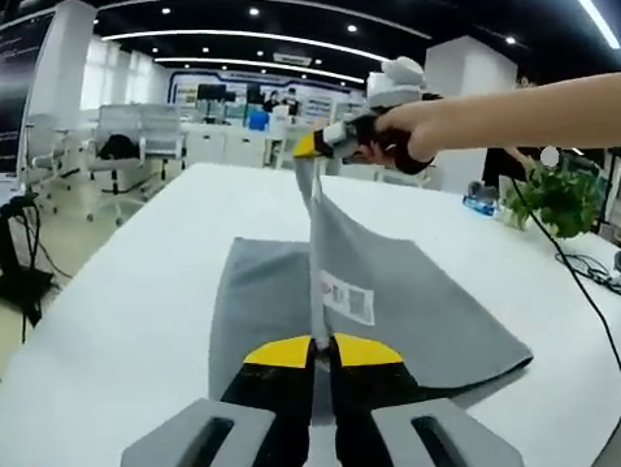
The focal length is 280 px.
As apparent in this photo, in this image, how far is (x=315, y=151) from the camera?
35.3 cm

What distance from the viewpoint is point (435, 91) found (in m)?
3.366

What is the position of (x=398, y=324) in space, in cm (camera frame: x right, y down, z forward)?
(10.8, 11.6, 32.2)

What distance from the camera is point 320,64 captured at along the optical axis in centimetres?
524.2

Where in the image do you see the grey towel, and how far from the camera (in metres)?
(421,311), 0.350 metres

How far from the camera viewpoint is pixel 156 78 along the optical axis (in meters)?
5.326

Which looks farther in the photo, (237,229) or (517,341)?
(237,229)

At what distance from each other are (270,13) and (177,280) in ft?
16.059

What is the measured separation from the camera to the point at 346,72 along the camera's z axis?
17.800ft

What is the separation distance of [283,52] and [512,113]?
249.80 inches

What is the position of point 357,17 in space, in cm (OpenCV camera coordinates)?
(66.8, -333.5, 328.1)

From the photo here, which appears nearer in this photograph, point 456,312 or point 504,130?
point 504,130

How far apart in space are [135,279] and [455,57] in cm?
422.4

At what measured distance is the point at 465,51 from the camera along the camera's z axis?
2.667 metres

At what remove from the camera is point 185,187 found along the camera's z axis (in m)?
0.702

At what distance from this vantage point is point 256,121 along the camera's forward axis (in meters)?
3.293

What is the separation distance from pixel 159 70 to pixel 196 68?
123.8cm

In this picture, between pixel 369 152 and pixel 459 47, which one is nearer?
pixel 369 152
